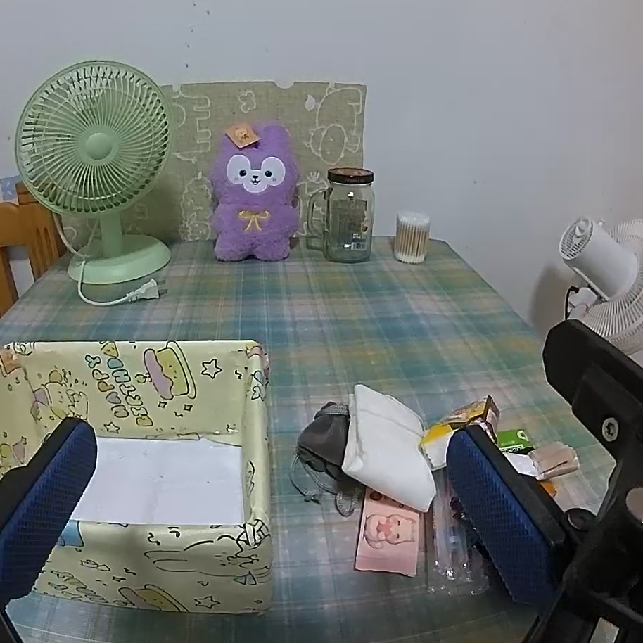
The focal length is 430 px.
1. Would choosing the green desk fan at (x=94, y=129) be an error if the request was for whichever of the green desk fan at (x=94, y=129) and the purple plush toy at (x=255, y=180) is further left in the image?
no
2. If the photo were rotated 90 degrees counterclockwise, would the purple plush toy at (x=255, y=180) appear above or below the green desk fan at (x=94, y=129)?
above
